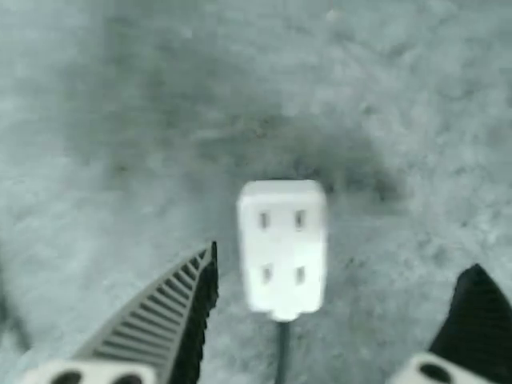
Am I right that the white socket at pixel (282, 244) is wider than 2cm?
Yes.
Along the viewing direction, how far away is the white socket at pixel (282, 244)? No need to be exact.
Depth: 13cm.
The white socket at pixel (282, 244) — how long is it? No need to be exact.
My estimate is 6cm.
